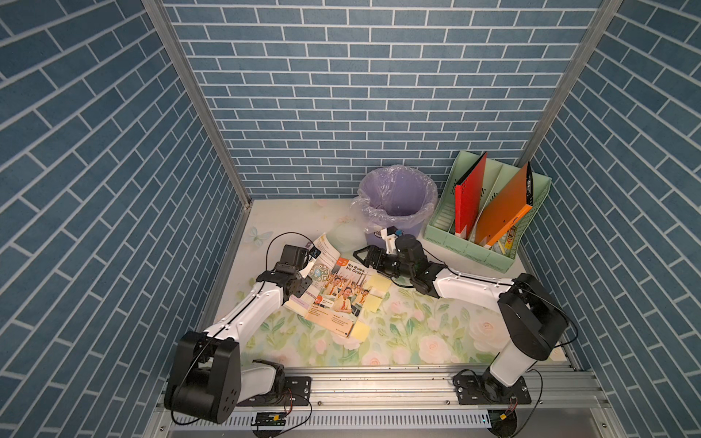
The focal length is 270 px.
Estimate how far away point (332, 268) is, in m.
0.984
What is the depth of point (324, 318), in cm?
87.5
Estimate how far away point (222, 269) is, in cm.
105.7
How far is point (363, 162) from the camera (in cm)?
110.8
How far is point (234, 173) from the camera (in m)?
1.123
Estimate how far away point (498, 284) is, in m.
0.525
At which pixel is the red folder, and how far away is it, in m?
(469, 192), 0.908 m
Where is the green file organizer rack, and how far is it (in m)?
(483, 209), 1.144 m
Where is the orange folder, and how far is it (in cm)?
(513, 199), 79.5 cm
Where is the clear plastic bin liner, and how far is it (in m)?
(390, 196), 1.023 m
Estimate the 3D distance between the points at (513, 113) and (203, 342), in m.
1.117
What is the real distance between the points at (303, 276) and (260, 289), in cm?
23.1
